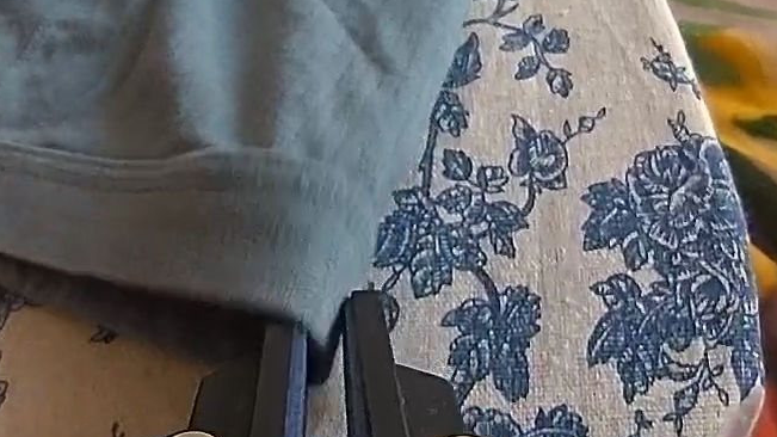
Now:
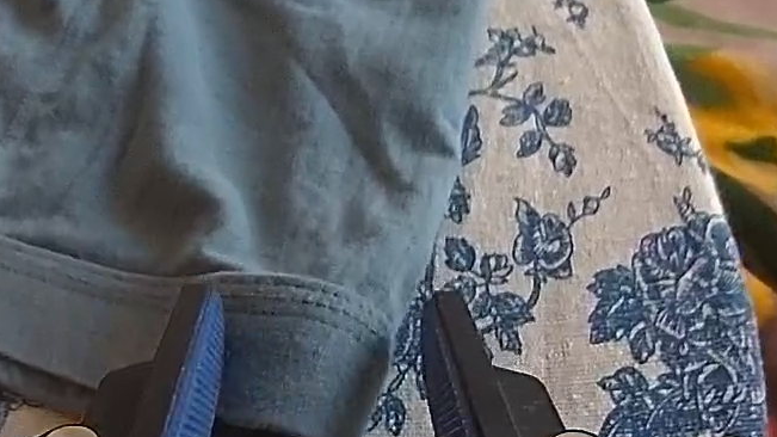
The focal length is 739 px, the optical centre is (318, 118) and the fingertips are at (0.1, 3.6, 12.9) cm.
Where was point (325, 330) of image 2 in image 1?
[316, 212]
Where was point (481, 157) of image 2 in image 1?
[480, 78]
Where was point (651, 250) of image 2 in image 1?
[645, 166]
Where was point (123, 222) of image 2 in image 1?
[124, 123]
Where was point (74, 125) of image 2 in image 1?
[87, 48]
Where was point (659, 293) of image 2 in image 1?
[652, 206]
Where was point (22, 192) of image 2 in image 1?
[31, 107]
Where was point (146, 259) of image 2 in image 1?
[140, 149]
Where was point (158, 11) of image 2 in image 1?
out of view
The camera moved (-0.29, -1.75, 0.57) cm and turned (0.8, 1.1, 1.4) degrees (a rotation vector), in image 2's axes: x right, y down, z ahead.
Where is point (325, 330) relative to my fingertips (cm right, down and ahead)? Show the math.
Match in image 1: (316, 212)
Lens distortion: small
With the camera's turn undone = (316, 212) rotated by (-0.8, -1.1, -1.4) degrees = (304, 223)
Parallax in y = 223 - 330 = -107 px
Pixels from centre = 223 - 118 = 105 px
Depth = (focal length * move down - pixels from centre * move ahead) / parallax = (739 * (-1.75) - 105 * 0.57) / (-107) = (-1293.25 - 59.85) / (-107) = -1353.1 / (-107) = 12.6 cm
Right of the camera = (x - centre x) * depth / focal length = (325 - 318) * 12.6 / 739 = 0.1 cm
Down from the camera = (y - centre y) * depth / focal length = (330 - 118) * 12.6 / 739 = 3.6 cm
From the fingertips = (right, down, depth) - fingertips = (0.1, 3.6, 12.6) - (0.1, 3.6, 12.9) = (0.0, 0.0, -0.3) cm
Would closing now pinch that exact spot? yes
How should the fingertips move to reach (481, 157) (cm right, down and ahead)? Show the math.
Match in image 1: (480, 78)
Lens distortion: small
With the camera's turn undone = (480, 78) rotated by (-0.8, -1.1, -1.4) degrees = (464, 85)
Parallax in y = 85 - 157 = -72 px
Pixels from centre = 85 - 118 = -33 px
Depth = (focal length * move down - pixels from centre * move ahead) / parallax = (739 * (-1.75) - (-33) * 0.57) / (-72) = (-1293.25 - (-18.81)) / (-72) = -1274.44 / (-72) = 17.7 cm
Right of the camera = (x - centre x) * depth / focal length = (481 - 318) * 17.7 / 739 = 3.9 cm
Down from the camera = (y - centre y) * depth / focal length = (157 - 118) * 17.7 / 739 = 0.9 cm
From the fingertips = (right, down, depth) - fingertips = (3.9, 0.9, 17.7) - (0.1, 3.6, 12.9) = (3.8, -2.7, 4.8) cm
Would closing now pinch that exact spot? no
